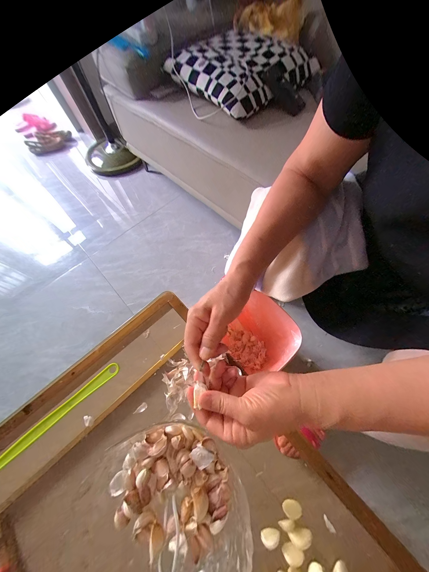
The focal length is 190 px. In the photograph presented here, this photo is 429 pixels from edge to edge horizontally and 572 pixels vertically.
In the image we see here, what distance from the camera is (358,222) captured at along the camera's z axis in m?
0.34

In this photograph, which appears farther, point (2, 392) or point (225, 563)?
point (2, 392)

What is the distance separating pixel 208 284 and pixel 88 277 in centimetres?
56.9

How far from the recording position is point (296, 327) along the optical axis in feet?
1.56

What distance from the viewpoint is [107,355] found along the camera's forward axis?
37.0 centimetres

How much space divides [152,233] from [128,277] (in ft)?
0.92

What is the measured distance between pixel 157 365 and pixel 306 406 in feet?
1.98

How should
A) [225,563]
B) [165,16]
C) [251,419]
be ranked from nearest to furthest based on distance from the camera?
[251,419] → [225,563] → [165,16]

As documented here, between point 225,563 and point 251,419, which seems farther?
point 225,563

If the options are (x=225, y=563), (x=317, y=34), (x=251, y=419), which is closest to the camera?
(x=251, y=419)

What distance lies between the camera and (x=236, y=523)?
23.0 cm

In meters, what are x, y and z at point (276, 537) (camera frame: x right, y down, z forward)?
(0.077, 0.313, 0.235)

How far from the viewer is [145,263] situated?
3.019 feet

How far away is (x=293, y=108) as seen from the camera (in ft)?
2.11

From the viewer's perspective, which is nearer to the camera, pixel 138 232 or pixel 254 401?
pixel 254 401

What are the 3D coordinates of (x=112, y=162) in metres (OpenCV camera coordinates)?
(-0.667, -0.804, 1.226)

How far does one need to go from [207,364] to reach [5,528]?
0.87 m

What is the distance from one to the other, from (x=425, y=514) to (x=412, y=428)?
704 millimetres

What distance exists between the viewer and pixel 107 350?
365 millimetres

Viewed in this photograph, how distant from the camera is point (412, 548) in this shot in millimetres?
476

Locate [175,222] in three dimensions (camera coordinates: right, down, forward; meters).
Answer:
(-0.209, -0.345, 1.020)

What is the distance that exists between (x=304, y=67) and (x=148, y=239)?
2.964 ft

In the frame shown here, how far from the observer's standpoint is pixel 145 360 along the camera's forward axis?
717 millimetres
